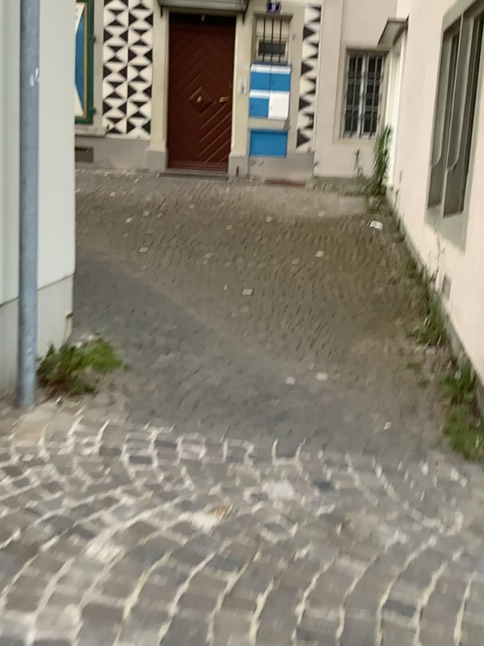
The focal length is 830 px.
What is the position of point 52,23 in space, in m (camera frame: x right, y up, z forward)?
(-0.86, 1.36, 3.72)

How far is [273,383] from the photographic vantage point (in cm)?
437

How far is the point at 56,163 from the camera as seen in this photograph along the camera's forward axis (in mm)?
3997

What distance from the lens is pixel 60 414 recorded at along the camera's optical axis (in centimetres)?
358

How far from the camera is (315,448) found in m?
3.56

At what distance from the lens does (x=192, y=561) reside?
257 centimetres

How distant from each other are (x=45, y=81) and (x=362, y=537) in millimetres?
2472

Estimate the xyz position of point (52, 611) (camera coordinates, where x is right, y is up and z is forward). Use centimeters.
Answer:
(-50, -77, 226)

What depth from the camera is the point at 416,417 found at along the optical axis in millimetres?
4029

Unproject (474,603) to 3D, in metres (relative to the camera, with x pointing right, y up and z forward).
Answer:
(0.70, -0.84, 2.51)

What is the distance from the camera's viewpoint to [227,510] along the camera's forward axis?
2917mm

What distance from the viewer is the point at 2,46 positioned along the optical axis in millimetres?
3244

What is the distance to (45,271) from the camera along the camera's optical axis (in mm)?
3997
